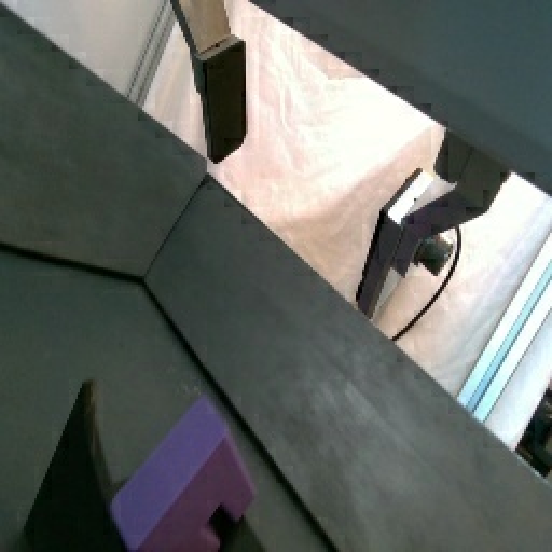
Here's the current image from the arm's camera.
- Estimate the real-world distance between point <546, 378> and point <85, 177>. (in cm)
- 63 centimeters.
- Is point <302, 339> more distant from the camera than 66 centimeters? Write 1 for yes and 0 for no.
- 0
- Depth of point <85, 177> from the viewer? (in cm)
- 43 centimeters.
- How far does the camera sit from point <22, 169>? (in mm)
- 371 millimeters.
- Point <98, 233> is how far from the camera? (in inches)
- 17 inches.
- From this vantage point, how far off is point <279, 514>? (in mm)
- 319 millimeters.
